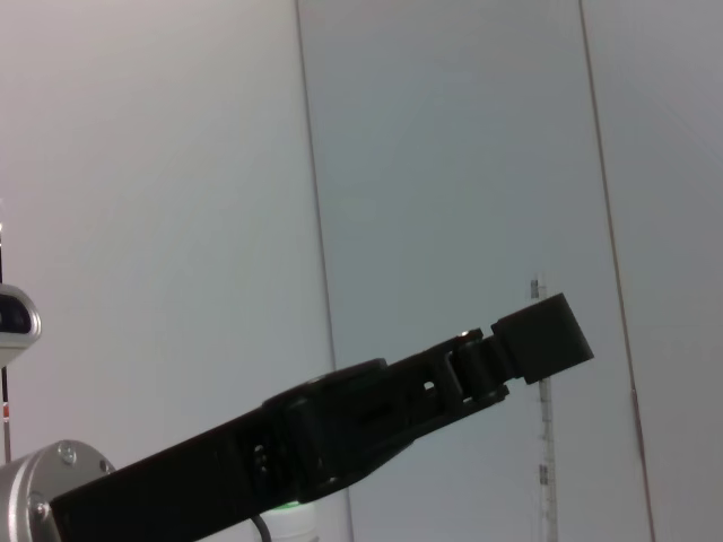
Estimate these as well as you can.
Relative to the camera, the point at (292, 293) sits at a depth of 83.6 centimeters.
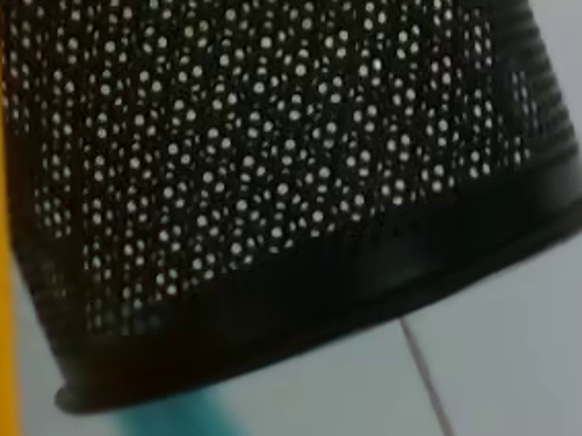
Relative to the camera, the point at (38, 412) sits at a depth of 39.5 centimeters.
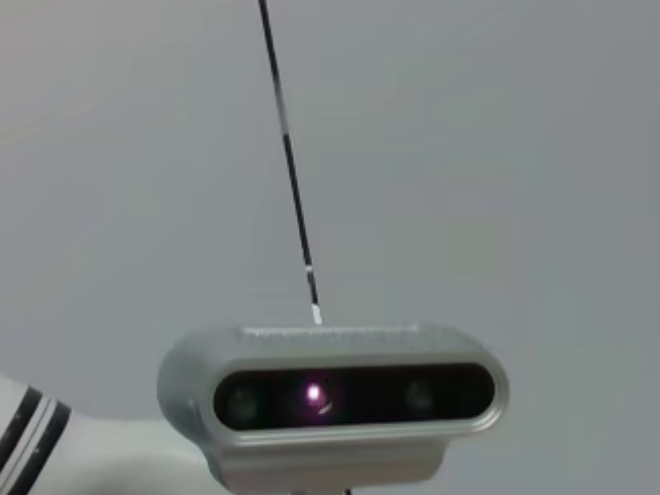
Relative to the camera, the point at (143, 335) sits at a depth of 80.8 centimeters.
